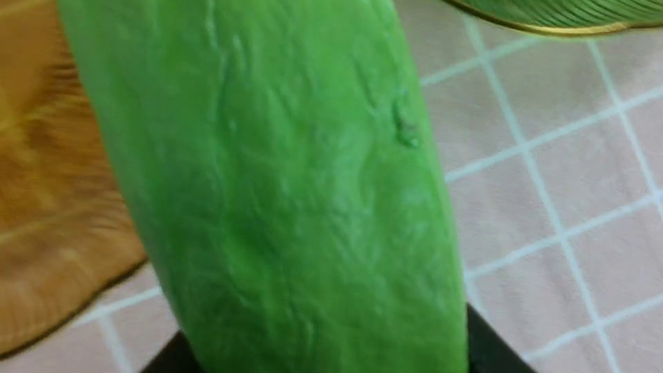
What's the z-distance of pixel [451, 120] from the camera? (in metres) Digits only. 0.256
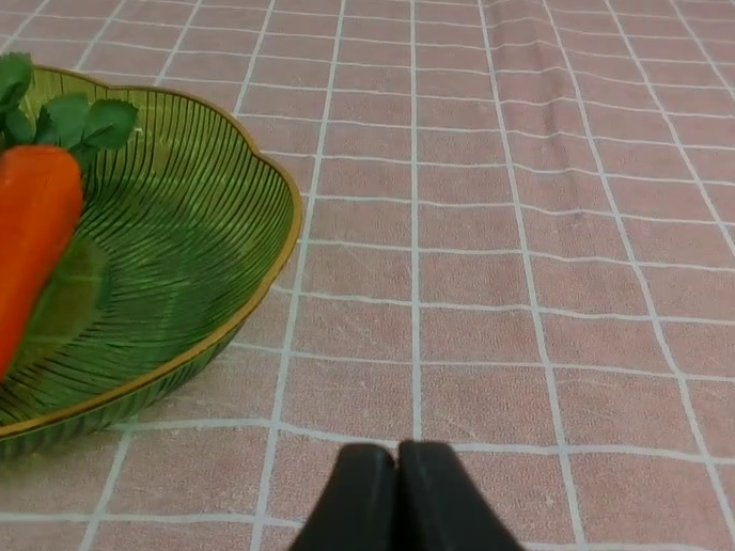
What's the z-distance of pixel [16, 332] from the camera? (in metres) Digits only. 0.331
